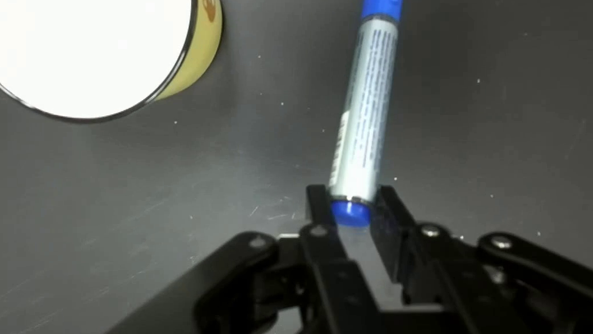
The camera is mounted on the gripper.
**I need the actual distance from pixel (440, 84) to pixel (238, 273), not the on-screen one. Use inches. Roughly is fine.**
7

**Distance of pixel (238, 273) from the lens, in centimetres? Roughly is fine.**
11

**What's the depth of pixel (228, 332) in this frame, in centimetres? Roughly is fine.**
10

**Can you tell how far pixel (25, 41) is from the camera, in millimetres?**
156

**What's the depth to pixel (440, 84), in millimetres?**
247

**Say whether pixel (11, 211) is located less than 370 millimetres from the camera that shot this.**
Yes.

